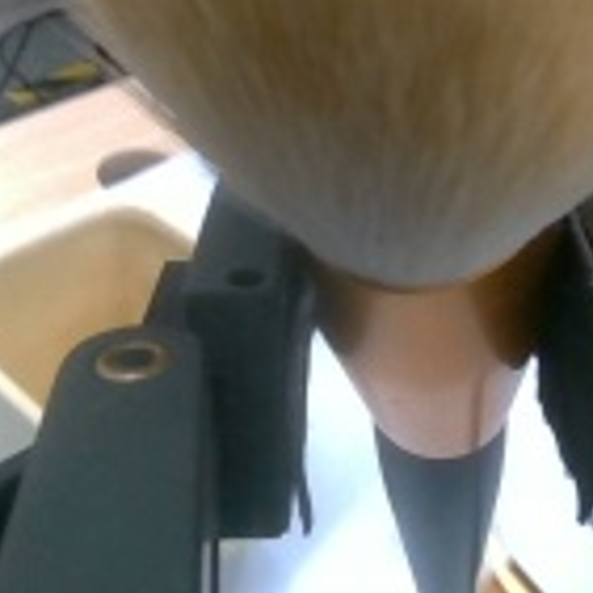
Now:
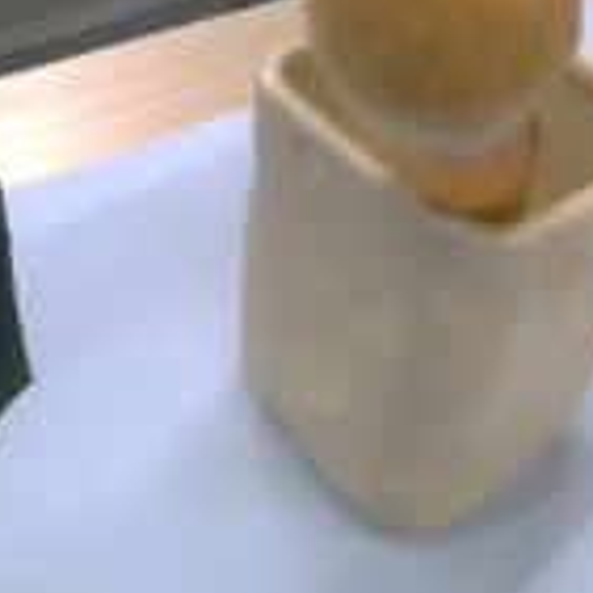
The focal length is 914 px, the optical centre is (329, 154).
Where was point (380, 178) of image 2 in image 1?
[23, 404]
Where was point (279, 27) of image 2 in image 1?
[10, 153]
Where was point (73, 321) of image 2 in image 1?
out of view
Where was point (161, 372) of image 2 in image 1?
out of view
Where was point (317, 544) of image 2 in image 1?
out of view
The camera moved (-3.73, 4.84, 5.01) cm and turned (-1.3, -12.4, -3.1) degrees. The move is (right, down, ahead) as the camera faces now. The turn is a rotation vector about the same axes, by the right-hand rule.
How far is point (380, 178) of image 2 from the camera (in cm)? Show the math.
In image 1: (23, 404)
Lens distortion: small
With the camera's turn undone = (23, 404) rotated by (1.3, 12.4, 3.1) degrees = (221, 360)
Shift in y = 360 - 178 = 182 px
Pixels from centre = 360 - 154 = 206 px
Depth = (focal length * move down - pixels from centre * move ahead) / shift = (914 * 4.84 - 206 * 5.01) / 182 = (4423.76 - 1032.06) / 182 = 3391.7 / 182 = 18.6 cm
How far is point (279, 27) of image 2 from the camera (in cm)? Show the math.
In image 1: (10, 153)
Lens distortion: small
With the camera's turn undone = (10, 153) rotated by (1.3, 12.4, 3.1) degrees = (220, 122)
Shift in y = 122 - 27 = 95 px
Pixels from centre = 122 - 154 = -32 px
Depth = (focal length * move down - pixels from centre * move ahead) / shift = (914 * 4.84 - (-32) * 5.01) / 95 = (4423.76 - (-160.32)) / 95 = 4584.08 / 95 = 48.3 cm
